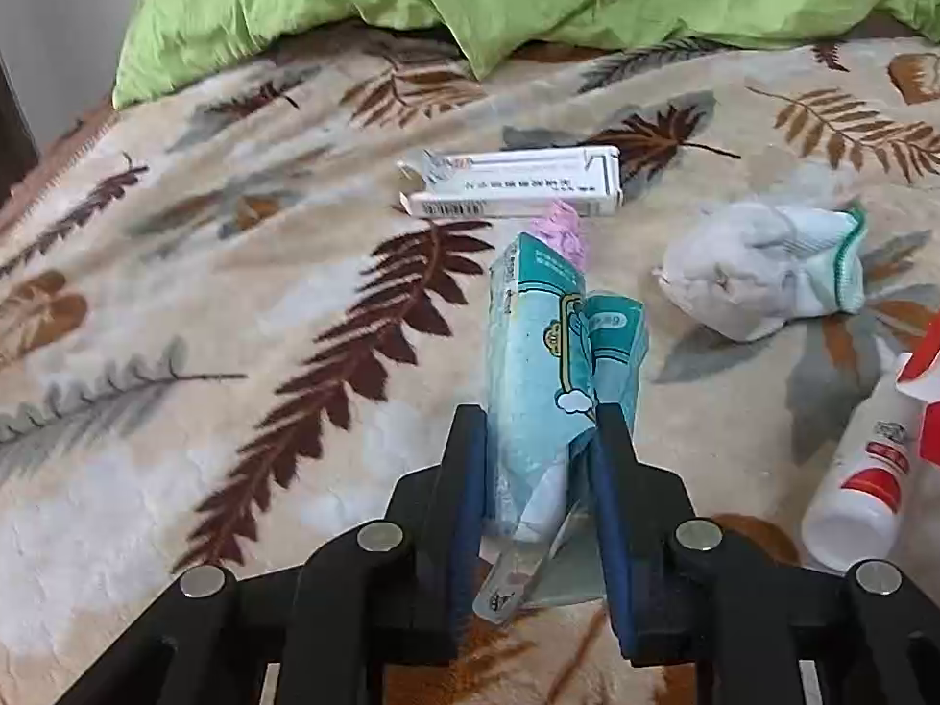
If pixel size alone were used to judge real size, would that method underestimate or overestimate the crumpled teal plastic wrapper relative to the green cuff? Overestimate.
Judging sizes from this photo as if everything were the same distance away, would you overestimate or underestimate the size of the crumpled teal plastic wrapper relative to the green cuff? Overestimate.
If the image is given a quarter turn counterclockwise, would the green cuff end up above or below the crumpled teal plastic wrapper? Above.
